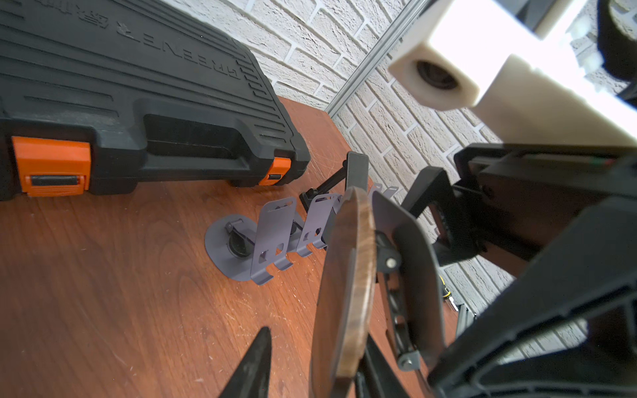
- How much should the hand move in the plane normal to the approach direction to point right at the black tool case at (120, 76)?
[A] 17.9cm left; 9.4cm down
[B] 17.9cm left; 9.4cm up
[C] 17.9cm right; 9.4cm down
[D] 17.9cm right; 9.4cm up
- B
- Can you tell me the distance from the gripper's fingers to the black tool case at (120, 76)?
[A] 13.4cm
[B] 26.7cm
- B
